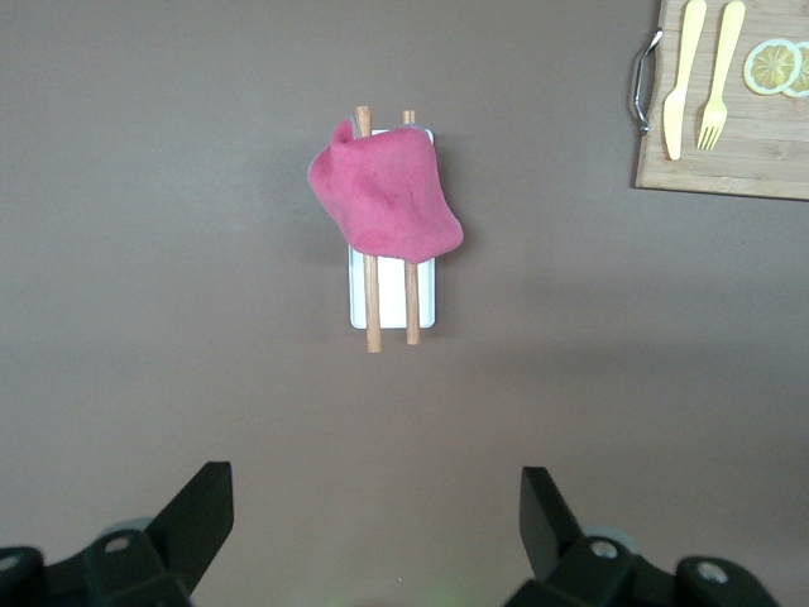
I need to center on the fuzzy magenta-pink cloth @ <377, 186>. Shift left or right?
Left
How far ahead along the tool axis is the fuzzy magenta-pink cloth @ <377, 186> from the TCP?
Around 318 millimeters
Which way, up or down in its own camera frame, should the end effector shift to point directly at the fuzzy magenta-pink cloth @ <377, 186>?
Up
